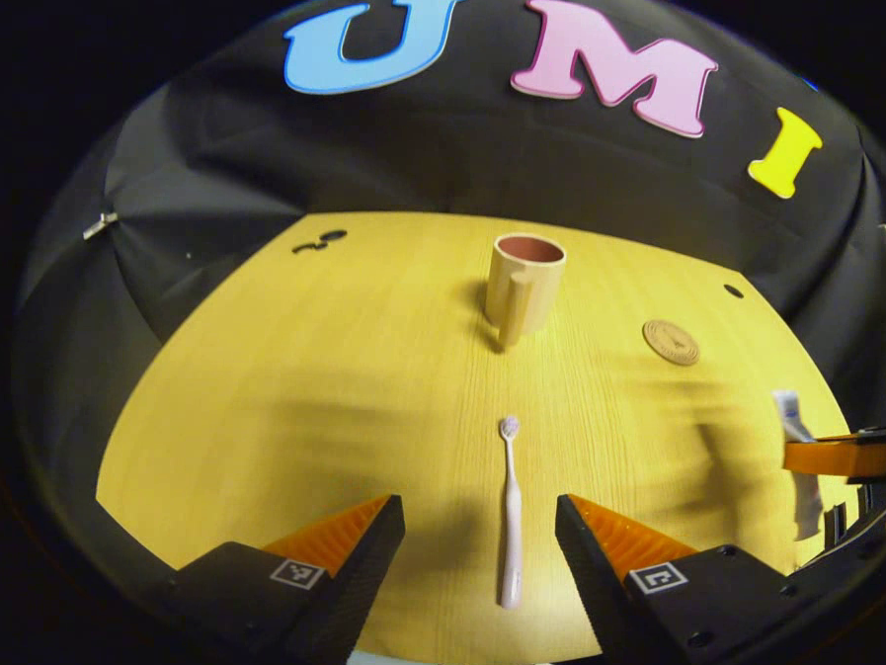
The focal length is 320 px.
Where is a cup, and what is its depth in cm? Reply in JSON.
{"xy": [514, 308], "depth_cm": 28.8}
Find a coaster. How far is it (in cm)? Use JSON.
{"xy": [672, 343], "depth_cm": 37.7}
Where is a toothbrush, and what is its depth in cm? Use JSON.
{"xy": [510, 590], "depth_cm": 16.1}
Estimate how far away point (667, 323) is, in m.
0.410
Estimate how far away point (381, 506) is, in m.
0.125
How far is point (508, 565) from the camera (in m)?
0.174
